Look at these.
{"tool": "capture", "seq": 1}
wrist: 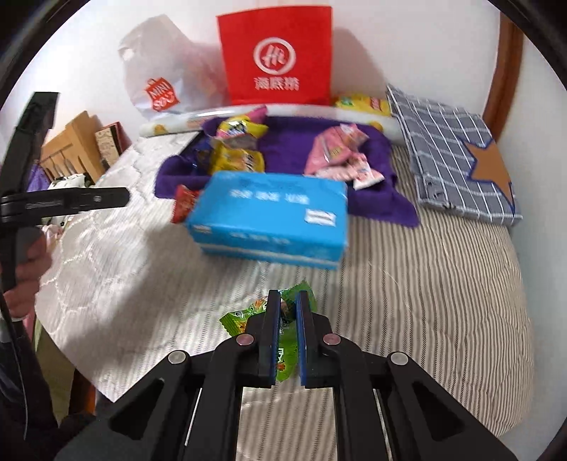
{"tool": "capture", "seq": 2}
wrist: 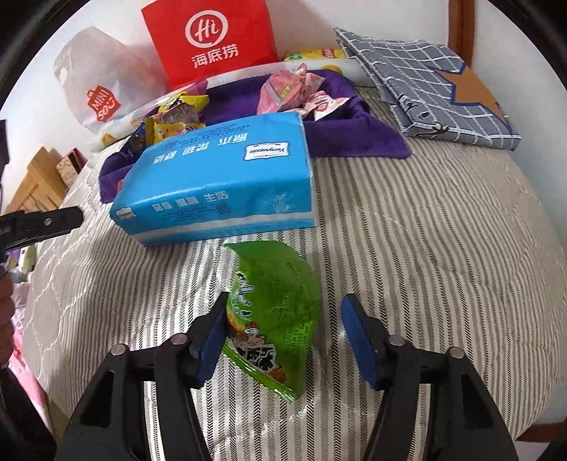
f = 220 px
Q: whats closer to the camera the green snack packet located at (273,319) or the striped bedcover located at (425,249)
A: The green snack packet
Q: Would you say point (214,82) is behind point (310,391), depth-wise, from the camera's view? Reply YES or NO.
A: YES
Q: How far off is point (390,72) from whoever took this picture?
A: Around 202 mm
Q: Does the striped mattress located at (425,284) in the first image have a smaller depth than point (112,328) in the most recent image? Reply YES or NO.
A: NO
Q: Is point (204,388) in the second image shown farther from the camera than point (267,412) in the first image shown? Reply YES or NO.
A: NO
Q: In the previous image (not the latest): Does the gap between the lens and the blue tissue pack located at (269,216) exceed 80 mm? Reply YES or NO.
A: YES
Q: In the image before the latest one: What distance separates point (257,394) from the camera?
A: Around 160 mm
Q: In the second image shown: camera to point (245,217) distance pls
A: Around 143 mm
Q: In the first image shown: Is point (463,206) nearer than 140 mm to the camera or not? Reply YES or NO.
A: NO
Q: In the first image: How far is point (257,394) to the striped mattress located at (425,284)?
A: Around 213 mm
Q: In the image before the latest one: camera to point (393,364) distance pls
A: Around 59 mm
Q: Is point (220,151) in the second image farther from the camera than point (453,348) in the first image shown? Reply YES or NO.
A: NO
